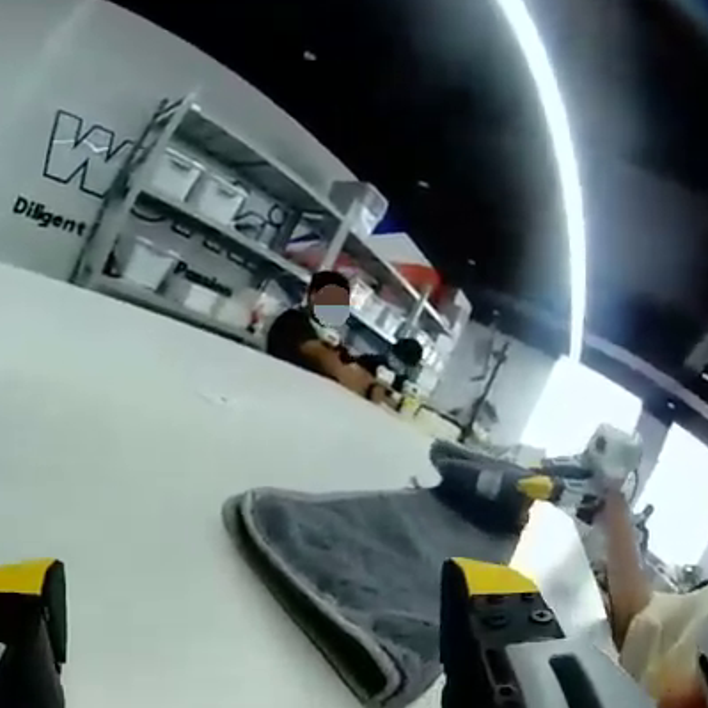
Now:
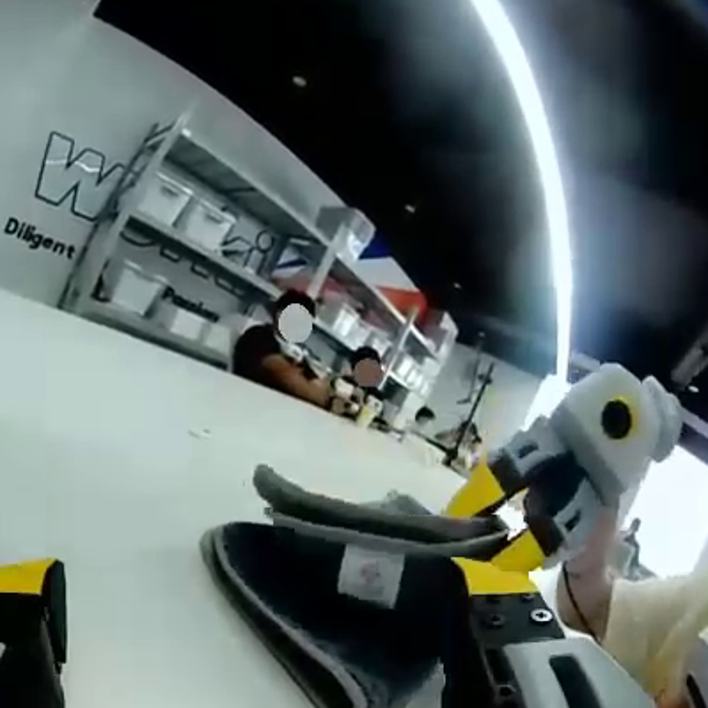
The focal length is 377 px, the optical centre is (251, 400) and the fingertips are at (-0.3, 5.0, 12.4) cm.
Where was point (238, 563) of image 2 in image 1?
[265, 529]
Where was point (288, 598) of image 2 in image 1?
[317, 566]
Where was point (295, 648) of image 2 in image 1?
[324, 620]
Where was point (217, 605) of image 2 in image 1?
[239, 574]
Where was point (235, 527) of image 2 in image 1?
[263, 492]
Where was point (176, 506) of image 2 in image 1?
[196, 473]
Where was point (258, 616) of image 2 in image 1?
[284, 585]
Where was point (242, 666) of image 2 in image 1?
[267, 639]
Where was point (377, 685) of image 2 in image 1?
[409, 658]
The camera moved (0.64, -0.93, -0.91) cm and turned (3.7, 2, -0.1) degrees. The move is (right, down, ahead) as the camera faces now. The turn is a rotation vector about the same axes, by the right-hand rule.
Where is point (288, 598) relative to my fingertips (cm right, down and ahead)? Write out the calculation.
Match in image 1: (317, 566)
Lens distortion: too large to triangulate
Depth ~ 18.4 cm
Right of the camera ~ 2.0 cm
Down from the camera ~ 10.8 cm
Offset = (right, down, depth) - fingertips = (2.0, 10.8, 18.4) - (-0.3, 5.0, 12.4) = (2.3, 5.8, 6.0) cm
Would closing now pinch that exact spot? no
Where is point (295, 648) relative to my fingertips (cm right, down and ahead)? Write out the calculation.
Match in image 1: (324, 620)
Lens distortion: too large to triangulate
Depth ~ 15.5 cm
Right of the camera ~ 2.2 cm
Down from the camera ~ 12.1 cm
Offset = (right, down, depth) - fingertips = (2.2, 12.1, 15.5) - (-0.3, 5.0, 12.4) = (2.5, 7.1, 3.1) cm
Would closing now pinch that exact spot? no
